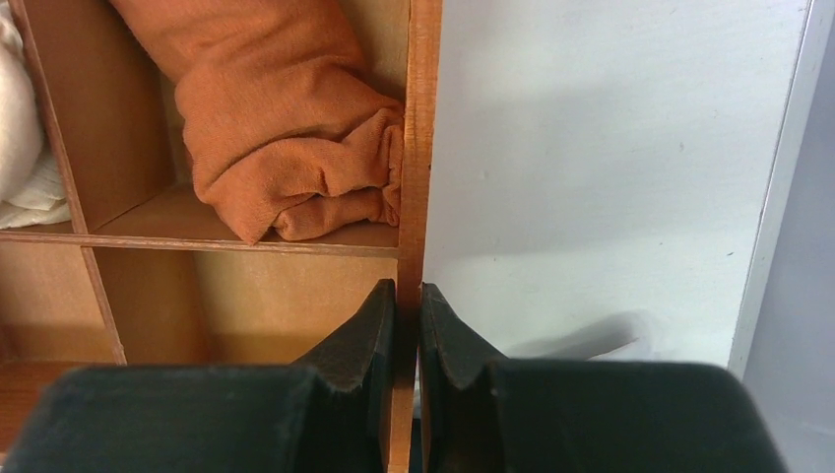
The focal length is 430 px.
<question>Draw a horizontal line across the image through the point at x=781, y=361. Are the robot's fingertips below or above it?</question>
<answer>above</answer>
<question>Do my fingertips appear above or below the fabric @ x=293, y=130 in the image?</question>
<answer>below</answer>
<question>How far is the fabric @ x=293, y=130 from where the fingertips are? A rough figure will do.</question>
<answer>6cm</answer>
